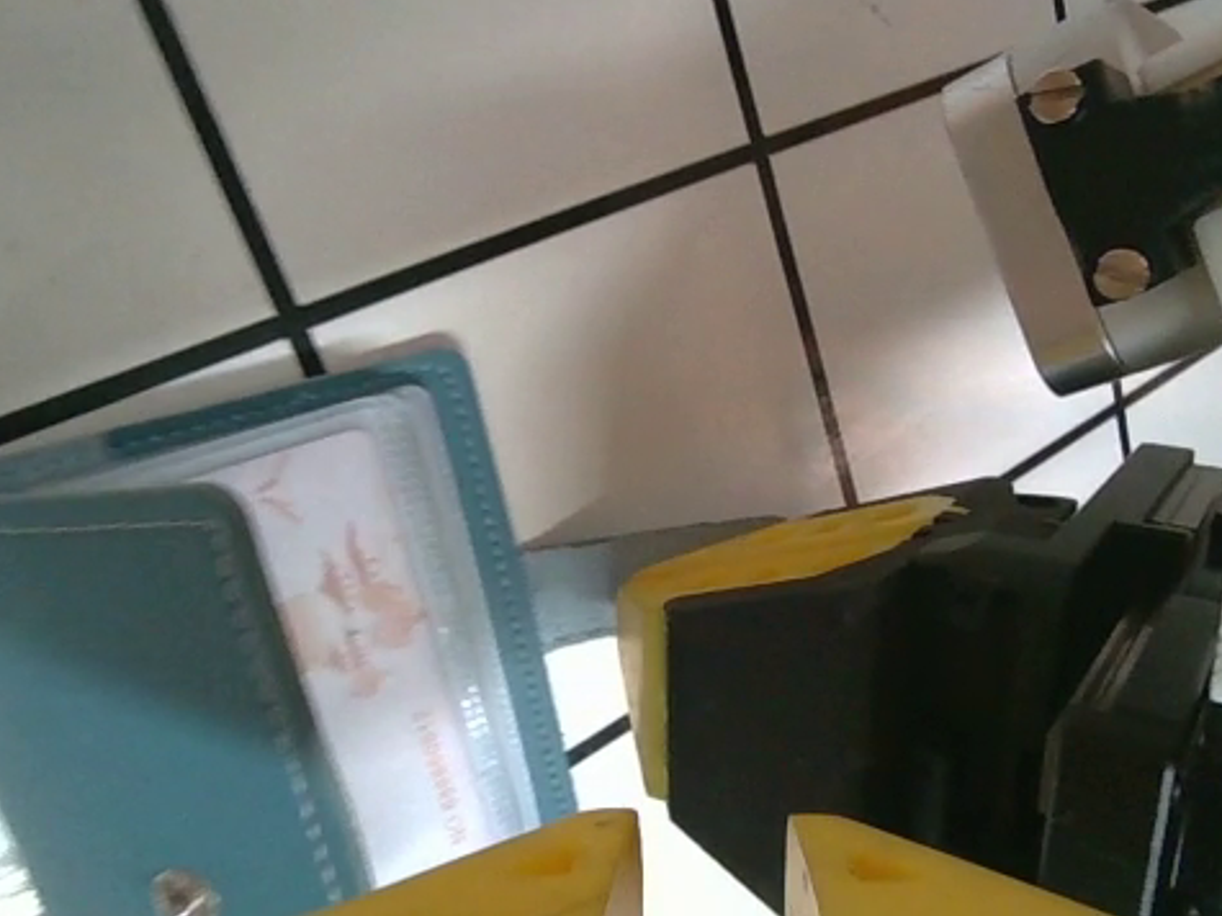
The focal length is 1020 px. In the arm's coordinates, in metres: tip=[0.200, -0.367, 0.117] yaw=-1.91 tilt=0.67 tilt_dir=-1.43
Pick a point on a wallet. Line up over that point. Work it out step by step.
Wallet: pixel (227, 636)
Where the gripper would land: (386, 615)
Gap right in the image ≈ -0.032 m
Gap up in the image ≈ 0.014 m (measured in the arm's xy plane; from this camera angle, the point appears below the landing spot)
Image right, in the arm's axes = (cos(yaw), sin(yaw)) = (cos(-1.91), sin(-1.91)) = (-0.333, -0.943)
Image up, in the arm's axes = (-sin(yaw), cos(yaw)) = (0.943, -0.333)
Move = gap right × image right + gap up × image up = -0.032 × (-0.333, -0.943) + 0.014 × (0.943, -0.333) = (0.024, 0.026) m
New position = tip + move = (0.200, -0.367) + (0.024, 0.026) = (0.224, -0.341) m
Length of the move = √(0.024² + 0.026²) = 0.035 m
Lined up to begin with (within 0.02 m)? 0.035 ≥ 0.02, so no
